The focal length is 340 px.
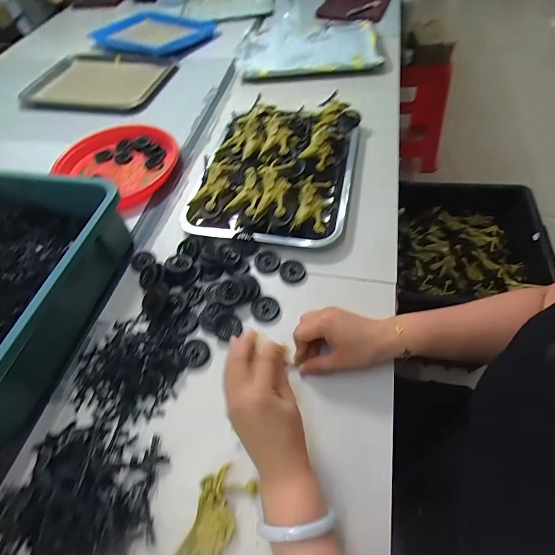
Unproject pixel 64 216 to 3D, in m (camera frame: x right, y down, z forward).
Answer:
(-0.335, -0.096, 0.529)

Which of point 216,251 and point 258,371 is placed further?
point 216,251

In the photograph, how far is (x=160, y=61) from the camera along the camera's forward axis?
916mm

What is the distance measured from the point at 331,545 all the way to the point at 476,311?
27.3cm

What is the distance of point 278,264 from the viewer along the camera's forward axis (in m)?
0.493

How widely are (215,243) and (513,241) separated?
0.959 metres

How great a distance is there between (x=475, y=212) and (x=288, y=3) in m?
0.873

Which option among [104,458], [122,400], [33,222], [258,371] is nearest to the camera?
[258,371]

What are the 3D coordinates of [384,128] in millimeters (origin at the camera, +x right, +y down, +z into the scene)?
(296, -410, 925)

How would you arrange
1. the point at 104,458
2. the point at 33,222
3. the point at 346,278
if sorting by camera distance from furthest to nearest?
the point at 33,222 > the point at 346,278 > the point at 104,458

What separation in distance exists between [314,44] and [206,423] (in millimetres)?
889

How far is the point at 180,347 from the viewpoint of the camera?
1.399ft

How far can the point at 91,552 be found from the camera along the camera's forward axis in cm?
30.4

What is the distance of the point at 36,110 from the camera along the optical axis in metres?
0.775

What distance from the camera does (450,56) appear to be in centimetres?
137.9

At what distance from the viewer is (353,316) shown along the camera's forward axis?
384 millimetres

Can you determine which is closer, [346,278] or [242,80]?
[346,278]

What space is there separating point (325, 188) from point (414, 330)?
0.270 m

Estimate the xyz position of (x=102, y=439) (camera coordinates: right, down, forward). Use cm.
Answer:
(-19.3, 17.9, 37.0)

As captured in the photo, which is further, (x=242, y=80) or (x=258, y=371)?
(x=242, y=80)

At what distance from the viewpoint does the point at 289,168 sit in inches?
20.12

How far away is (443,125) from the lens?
5.722 feet

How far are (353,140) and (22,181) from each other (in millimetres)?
528
